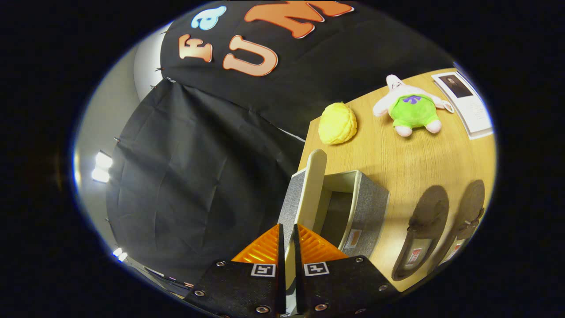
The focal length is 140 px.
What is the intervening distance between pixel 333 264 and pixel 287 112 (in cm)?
100.5

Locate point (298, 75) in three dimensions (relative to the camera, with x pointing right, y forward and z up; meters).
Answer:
(0.059, 0.603, 0.522)

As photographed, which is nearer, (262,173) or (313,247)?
(313,247)

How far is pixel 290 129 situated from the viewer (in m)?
1.123

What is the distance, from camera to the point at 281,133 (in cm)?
108.6

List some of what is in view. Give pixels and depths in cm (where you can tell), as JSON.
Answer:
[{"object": "black cloth wall", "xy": [198, 176], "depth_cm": 81.0}, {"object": "box lid", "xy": [312, 190]}, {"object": "wooden table", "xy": [397, 159], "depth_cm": 30.7}, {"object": "yellow plush toy", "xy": [337, 123], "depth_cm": 44.7}, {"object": "printed sheet", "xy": [468, 106]}, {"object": "storage box", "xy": [368, 207], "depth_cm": 22.3}]

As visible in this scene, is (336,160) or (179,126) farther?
(179,126)

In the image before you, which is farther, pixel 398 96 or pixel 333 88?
pixel 333 88

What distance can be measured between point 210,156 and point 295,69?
78.1cm

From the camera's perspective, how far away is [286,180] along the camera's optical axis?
1052 mm

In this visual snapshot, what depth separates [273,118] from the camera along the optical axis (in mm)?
1049

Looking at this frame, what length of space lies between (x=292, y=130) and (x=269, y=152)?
282 mm

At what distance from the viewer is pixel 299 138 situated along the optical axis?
1152mm

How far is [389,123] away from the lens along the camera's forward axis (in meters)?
0.361

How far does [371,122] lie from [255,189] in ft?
2.667

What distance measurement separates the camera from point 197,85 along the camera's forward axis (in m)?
0.803

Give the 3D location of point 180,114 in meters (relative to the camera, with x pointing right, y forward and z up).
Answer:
(-0.794, 0.804, 0.435)

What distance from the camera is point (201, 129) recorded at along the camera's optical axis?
0.852 m
